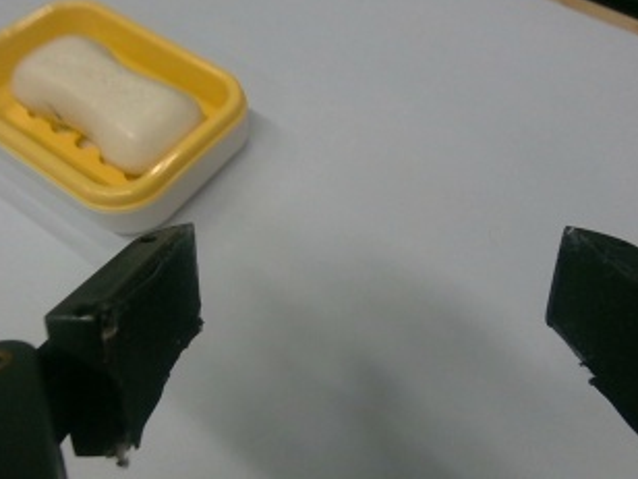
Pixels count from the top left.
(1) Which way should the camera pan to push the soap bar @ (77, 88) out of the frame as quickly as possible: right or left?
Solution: right
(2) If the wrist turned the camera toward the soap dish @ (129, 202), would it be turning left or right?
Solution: left
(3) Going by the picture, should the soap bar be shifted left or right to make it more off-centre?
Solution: left
